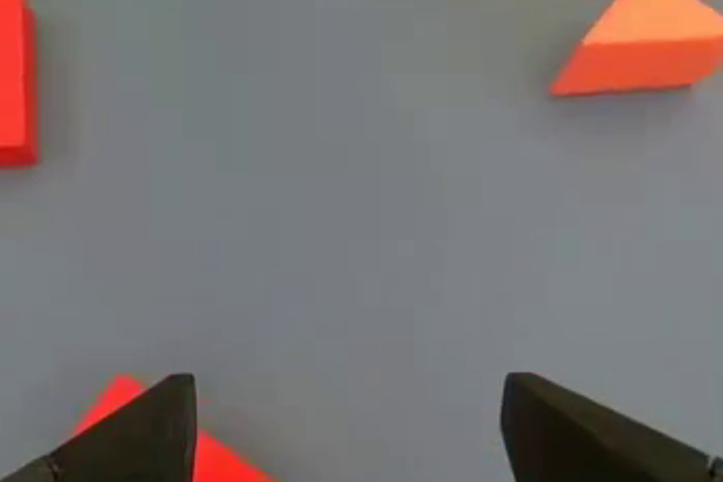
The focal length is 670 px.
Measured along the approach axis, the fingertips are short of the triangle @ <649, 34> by 13.7 centimeters.
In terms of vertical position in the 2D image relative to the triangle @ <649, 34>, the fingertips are further down.
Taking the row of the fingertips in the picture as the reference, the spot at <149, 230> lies above it.
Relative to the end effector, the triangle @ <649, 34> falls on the right.
